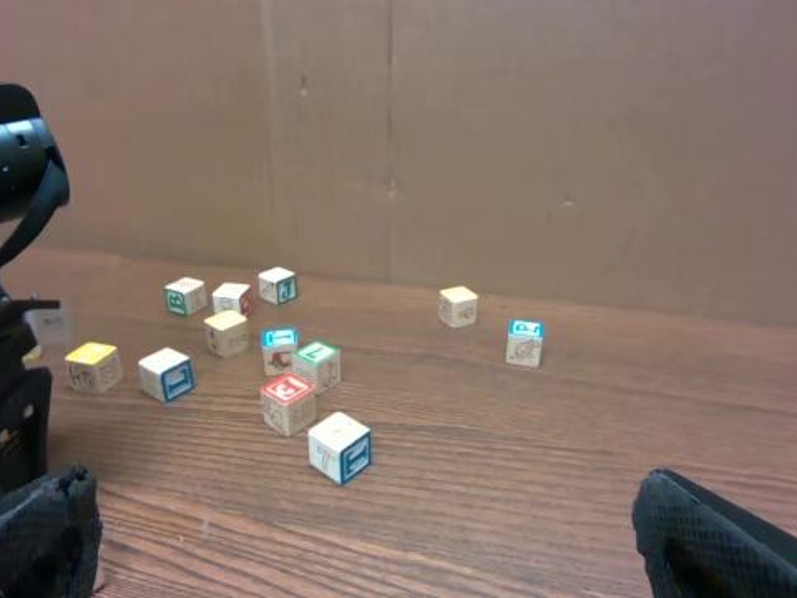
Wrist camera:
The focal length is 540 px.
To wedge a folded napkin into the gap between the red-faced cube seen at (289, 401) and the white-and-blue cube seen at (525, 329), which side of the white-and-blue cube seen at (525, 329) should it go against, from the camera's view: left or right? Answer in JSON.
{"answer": "left"}
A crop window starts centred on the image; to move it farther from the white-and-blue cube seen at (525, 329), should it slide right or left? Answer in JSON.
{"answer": "left"}
